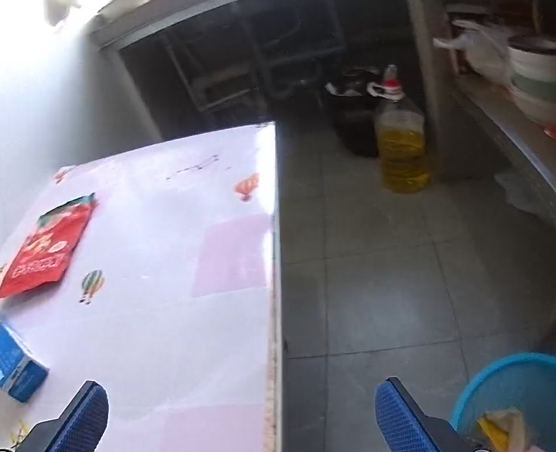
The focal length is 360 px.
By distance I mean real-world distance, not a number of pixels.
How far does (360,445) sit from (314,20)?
4.356ft

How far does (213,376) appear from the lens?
0.210m

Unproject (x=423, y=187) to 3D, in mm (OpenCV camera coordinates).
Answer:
(442, -130, 1027)

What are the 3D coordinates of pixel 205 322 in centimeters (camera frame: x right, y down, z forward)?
(-5.2, 6.9, 24.9)

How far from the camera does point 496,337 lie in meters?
0.616

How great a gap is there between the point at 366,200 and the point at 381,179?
0.111 metres

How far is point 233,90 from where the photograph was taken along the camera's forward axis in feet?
5.022

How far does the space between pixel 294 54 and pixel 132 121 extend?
2.180ft

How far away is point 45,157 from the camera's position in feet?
2.484

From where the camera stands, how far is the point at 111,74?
3.580 ft

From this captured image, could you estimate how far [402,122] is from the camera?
933 millimetres

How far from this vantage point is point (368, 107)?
1054 millimetres

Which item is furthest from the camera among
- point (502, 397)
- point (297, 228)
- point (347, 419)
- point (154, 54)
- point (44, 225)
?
point (154, 54)

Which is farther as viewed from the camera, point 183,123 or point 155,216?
point 183,123

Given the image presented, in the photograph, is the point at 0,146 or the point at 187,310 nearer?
the point at 187,310

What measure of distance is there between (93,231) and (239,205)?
0.214 m

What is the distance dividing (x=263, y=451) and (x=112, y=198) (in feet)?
1.398

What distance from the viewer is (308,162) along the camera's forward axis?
4.356 feet

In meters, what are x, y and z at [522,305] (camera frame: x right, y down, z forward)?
(0.546, 0.144, 0.647)

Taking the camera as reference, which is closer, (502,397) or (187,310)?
(187,310)

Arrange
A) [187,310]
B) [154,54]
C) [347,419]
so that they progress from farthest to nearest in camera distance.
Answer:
[154,54] → [347,419] → [187,310]

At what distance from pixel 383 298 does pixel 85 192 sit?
2.134ft

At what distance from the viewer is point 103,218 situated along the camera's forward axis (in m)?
0.441
